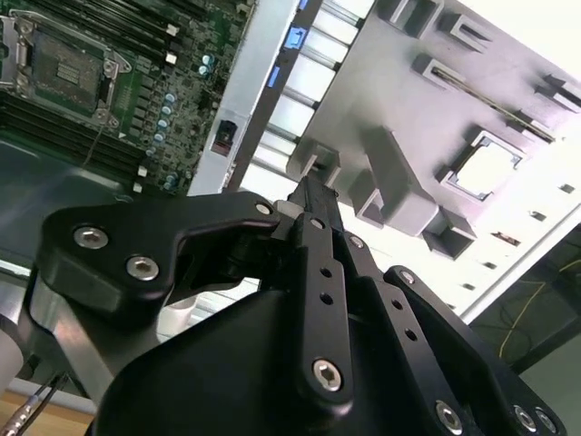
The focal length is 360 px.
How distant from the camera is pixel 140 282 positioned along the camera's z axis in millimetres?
67

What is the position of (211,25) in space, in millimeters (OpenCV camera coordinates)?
(-65, -159, 297)

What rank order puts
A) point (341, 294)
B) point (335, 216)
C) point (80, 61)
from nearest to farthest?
1. point (341, 294)
2. point (335, 216)
3. point (80, 61)

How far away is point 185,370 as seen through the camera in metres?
0.06

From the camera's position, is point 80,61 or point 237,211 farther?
point 80,61

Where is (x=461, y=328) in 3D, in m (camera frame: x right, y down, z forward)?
(0.049, 0.032, 0.100)

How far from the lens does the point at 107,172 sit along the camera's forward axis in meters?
0.37

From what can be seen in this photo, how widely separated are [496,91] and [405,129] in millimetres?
86

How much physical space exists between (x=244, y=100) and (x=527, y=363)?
214.8 centimetres

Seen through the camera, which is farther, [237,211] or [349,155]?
[349,155]

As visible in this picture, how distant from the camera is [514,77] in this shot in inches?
12.63

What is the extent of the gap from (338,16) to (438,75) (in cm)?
9.9

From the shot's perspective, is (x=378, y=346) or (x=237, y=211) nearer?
(x=378, y=346)

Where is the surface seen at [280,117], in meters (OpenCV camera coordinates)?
(-0.009, -0.097, 0.354)

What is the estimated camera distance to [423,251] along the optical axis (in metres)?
0.43

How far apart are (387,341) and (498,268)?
17.19 inches

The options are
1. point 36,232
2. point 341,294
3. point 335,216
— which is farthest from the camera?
point 36,232

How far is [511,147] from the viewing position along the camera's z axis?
344 millimetres

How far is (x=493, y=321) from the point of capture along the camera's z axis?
1.63 metres

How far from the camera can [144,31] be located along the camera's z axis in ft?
0.98

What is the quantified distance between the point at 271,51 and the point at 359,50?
179 mm

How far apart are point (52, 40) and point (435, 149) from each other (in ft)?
1.20

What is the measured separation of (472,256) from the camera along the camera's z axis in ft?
1.43
